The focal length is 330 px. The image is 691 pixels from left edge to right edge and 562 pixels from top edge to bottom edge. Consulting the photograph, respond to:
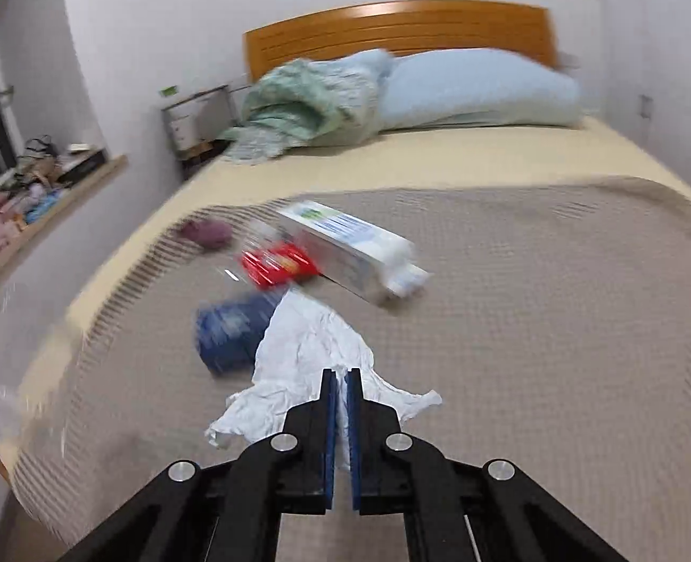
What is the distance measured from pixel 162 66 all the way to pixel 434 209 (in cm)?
198.8

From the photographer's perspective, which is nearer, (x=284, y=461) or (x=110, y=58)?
(x=284, y=461)

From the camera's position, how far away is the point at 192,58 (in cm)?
153.5

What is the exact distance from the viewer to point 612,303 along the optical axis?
0.35 meters

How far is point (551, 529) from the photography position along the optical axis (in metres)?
0.04

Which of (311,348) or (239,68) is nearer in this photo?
(311,348)

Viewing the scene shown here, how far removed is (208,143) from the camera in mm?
1731

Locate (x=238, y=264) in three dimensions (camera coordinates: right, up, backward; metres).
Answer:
(-0.188, 0.030, -0.559)

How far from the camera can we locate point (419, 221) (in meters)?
0.58

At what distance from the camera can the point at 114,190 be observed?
1.32 m

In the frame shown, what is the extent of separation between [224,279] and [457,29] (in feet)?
5.71

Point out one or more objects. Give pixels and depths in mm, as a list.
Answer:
- checked blanket [557,315]: 360 mm
- white tissue [312,352]: 146 mm

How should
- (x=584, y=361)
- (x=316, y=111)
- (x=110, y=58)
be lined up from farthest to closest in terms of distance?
(x=110, y=58)
(x=316, y=111)
(x=584, y=361)

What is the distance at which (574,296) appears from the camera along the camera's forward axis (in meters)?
0.38

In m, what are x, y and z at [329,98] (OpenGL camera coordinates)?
(-0.048, 0.558, -0.895)

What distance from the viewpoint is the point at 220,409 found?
1.099 ft

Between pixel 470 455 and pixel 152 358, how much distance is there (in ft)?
1.43

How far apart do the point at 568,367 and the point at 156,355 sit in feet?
1.80
